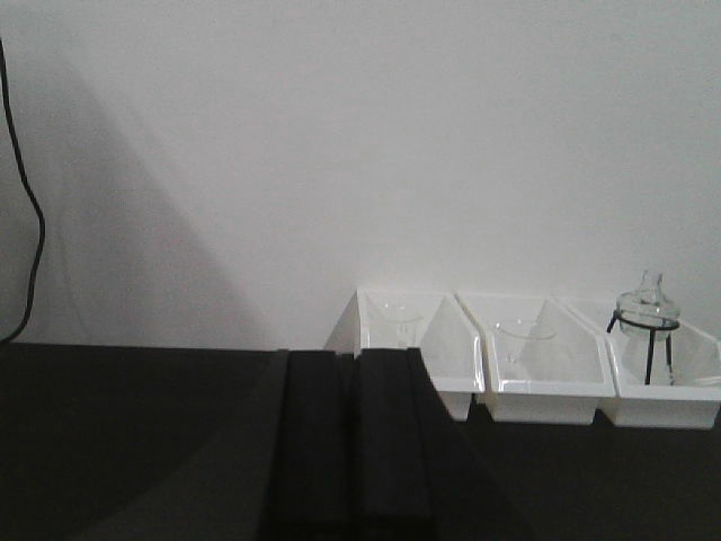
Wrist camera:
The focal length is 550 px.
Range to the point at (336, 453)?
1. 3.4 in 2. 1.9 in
1. 3.4 in

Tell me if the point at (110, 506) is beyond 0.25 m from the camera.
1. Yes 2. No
1. Yes

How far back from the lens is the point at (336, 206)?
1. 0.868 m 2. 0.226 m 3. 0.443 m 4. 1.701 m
1. 0.868 m

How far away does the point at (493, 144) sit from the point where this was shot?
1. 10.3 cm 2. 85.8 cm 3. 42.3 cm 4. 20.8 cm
2. 85.8 cm

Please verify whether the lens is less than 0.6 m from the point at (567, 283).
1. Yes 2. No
2. No

